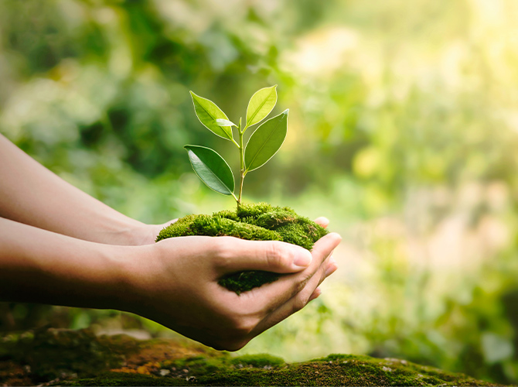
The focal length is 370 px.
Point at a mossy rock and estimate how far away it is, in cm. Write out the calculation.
Location: (250, 231)
Edge pixels: (159, 234), (325, 234)
Apparent size = 325 − 159 = 166 px
True size ≈ 12.3 cm
Distance = focal length × true size ÷ apparent size = 370 × 12.3 ÷ 166 = 27.4 cm
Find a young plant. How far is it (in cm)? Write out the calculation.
Location: (247, 153)
Edge pixels: (201, 178), (275, 85)
Apparent size = √((275 − 201)² + (178 − 85)²) = 119 px
True size ≈ 9.5 cm
Distance = focal length × true size ÷ apparent size = 370 × 9.5 ÷ 119 = 29.5 cm
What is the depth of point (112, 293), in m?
0.241
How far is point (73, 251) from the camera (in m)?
0.236
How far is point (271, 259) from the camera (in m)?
0.235
